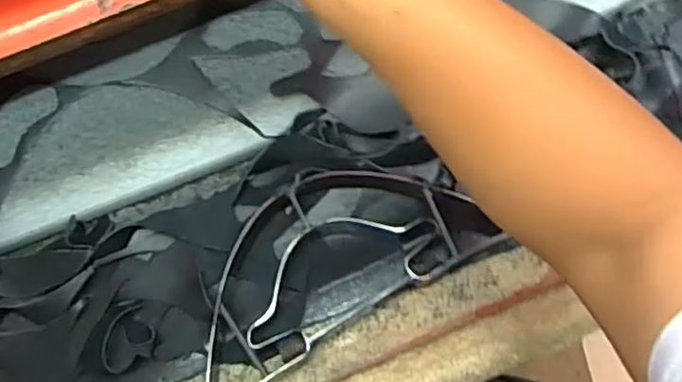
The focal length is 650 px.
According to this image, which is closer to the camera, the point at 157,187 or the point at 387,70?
the point at 387,70

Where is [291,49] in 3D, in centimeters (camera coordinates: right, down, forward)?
(-3.8, -10.9, 51.0)

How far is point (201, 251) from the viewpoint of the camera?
0.509 m

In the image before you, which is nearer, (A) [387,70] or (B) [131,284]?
(A) [387,70]

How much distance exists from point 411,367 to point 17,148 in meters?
0.335

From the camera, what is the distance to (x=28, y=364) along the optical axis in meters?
0.482

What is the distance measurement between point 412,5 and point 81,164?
308mm

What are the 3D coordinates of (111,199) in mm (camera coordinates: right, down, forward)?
(-172, 7, 490)

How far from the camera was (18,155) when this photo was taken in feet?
1.614

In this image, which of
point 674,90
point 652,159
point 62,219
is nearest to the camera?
point 652,159

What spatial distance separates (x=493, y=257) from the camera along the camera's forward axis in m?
0.509

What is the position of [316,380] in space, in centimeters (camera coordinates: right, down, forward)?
(-1.8, 14.5, 48.8)

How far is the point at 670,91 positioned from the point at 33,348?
0.539 meters

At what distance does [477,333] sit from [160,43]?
1.069ft

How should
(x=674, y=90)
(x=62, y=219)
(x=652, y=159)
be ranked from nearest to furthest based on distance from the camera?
1. (x=652, y=159)
2. (x=62, y=219)
3. (x=674, y=90)

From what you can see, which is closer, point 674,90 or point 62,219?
point 62,219

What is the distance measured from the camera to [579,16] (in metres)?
0.527

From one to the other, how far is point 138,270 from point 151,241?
2.5 cm

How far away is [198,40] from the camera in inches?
20.09

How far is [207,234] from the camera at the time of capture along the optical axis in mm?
511

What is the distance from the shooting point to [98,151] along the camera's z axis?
0.492 meters

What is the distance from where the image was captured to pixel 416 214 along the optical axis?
510 millimetres

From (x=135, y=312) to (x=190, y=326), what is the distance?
43mm
